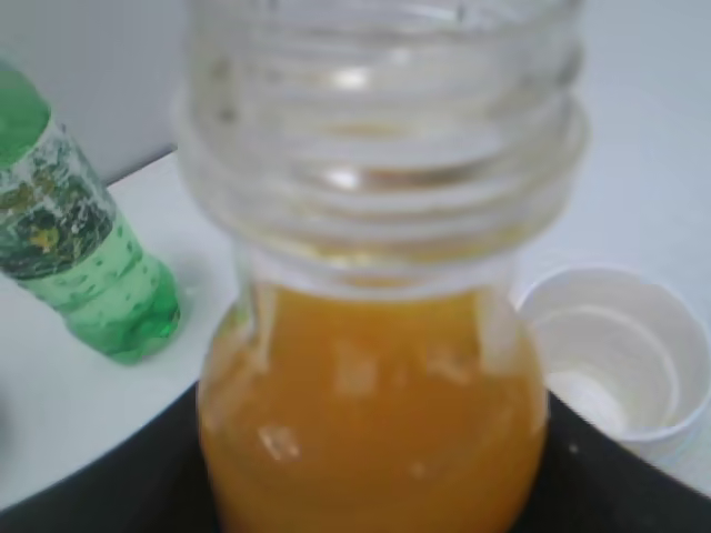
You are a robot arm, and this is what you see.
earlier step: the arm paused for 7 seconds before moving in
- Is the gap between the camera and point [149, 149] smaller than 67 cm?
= Yes.
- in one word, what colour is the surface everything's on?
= white
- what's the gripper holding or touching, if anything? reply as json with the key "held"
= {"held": "clear bottle with orange contents"}
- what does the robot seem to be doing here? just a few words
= handling a bottle, maybe to pour
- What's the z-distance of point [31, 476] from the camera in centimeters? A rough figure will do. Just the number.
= 25
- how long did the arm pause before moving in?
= it paused for 7 seconds.
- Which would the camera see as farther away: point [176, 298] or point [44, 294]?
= point [176, 298]
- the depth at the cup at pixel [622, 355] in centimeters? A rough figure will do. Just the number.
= 26
